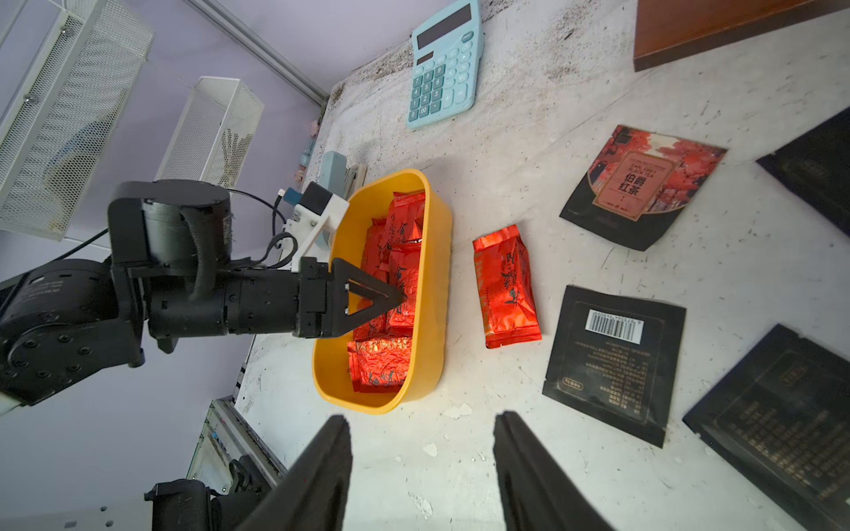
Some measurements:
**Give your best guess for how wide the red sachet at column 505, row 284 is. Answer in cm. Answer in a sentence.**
To fit around the red sachet at column 505, row 284, the fingers should spread 5.1 cm.

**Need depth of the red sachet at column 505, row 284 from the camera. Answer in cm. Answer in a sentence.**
The camera is separated from the red sachet at column 505, row 284 by 28.1 cm.

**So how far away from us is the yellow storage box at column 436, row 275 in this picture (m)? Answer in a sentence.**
The camera sees the yellow storage box at column 436, row 275 at a depth of 0.303 m.

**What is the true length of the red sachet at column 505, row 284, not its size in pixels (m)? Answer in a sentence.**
The length of the red sachet at column 505, row 284 is about 0.105 m.

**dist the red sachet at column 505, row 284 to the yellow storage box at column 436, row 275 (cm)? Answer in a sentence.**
The distance of the red sachet at column 505, row 284 from the yellow storage box at column 436, row 275 is about 6.8 cm.

